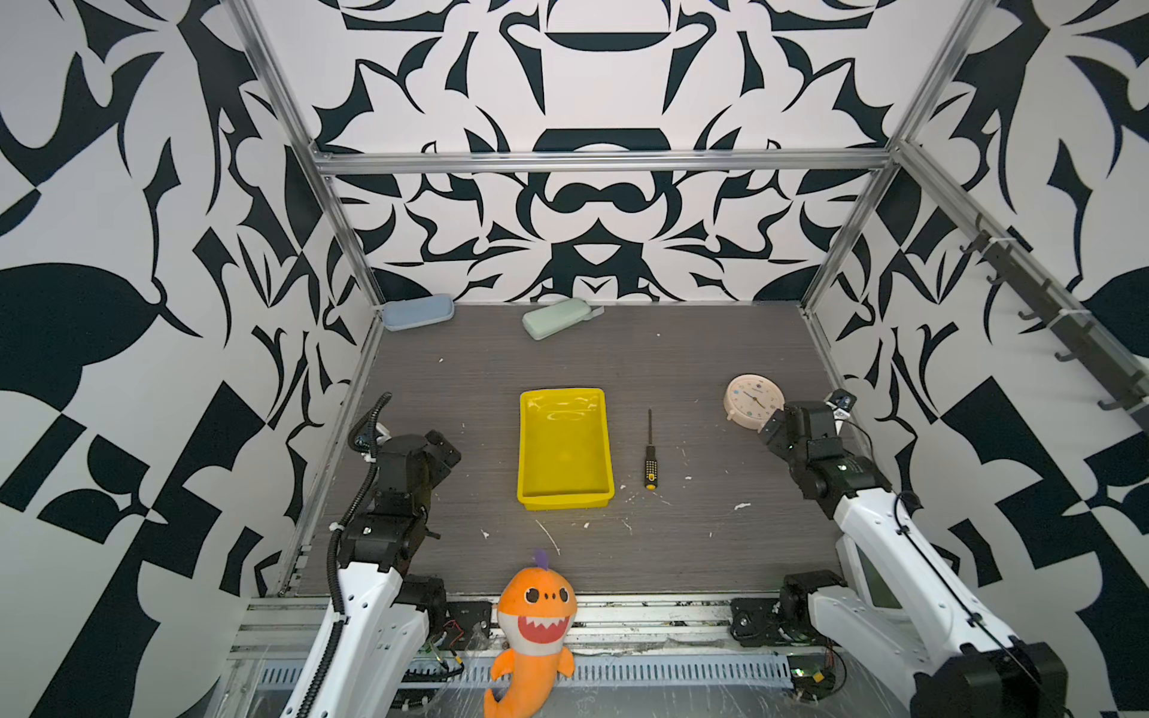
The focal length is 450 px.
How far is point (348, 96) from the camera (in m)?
0.870
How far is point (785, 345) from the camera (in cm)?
117.5
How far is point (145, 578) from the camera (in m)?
0.580
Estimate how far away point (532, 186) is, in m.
1.024
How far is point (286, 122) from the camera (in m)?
0.868
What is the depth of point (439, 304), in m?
1.203
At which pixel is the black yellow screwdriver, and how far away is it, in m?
(650, 465), 0.913 m
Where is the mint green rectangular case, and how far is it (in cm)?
(540, 324), 116.4 cm
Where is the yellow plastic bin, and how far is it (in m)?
(564, 462), 0.938 m
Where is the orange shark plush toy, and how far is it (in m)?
(537, 607), 0.694 m
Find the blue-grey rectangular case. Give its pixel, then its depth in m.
(406, 313), 1.190 m
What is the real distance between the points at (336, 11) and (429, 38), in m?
0.152
